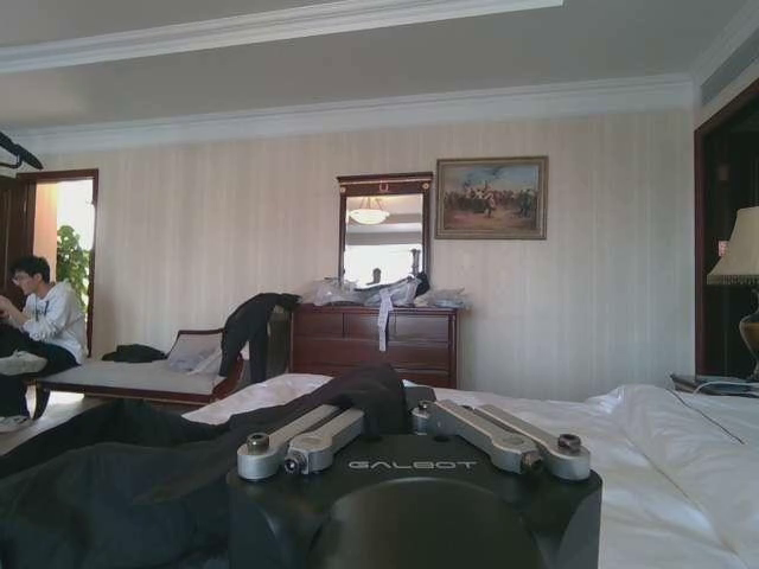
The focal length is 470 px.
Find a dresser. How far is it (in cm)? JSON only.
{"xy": [336, 338], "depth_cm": 320.0}
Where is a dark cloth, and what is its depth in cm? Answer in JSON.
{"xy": [127, 352], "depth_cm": 386.6}
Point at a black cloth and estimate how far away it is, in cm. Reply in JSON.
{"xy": [246, 323], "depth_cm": 299.4}
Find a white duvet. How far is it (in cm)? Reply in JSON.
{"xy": [673, 455], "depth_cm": 81.7}
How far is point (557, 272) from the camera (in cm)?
334.1
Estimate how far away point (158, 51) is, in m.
2.983
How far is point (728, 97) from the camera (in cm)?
275.1
